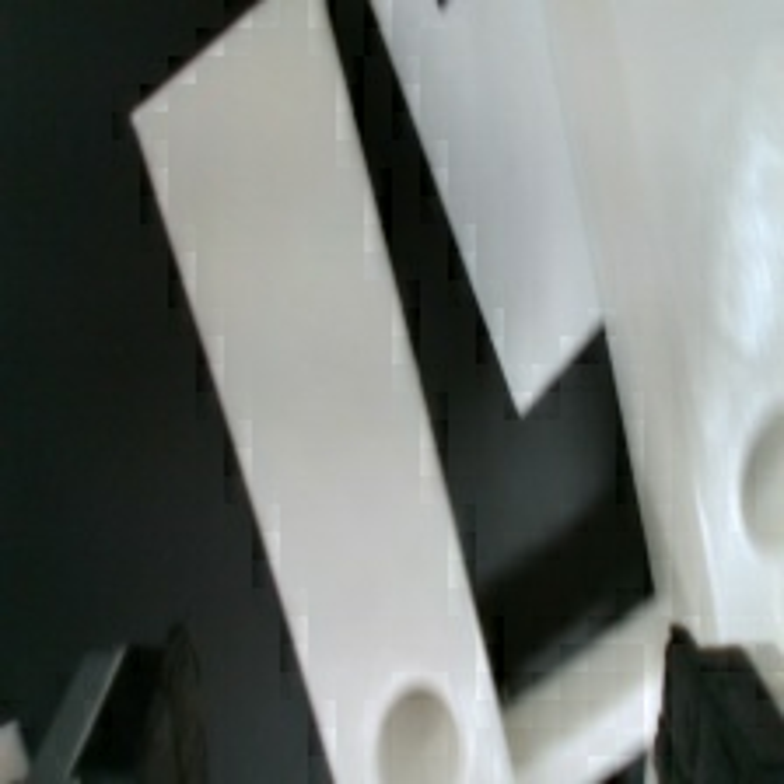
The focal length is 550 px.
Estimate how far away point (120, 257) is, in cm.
12.4
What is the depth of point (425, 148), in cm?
12.3
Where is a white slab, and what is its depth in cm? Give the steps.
Position in the image: (253, 159)
Edges: (231, 431), (414, 384)
Span in the image = √((414 - 231)² + (431 - 384)²) = 189 px
Real span ≈ 3.4 cm
Distance from the camera = focal length · real span / span in the image = 550 · 3.4 / 189 = 9.9 cm
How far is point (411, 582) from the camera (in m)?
0.107
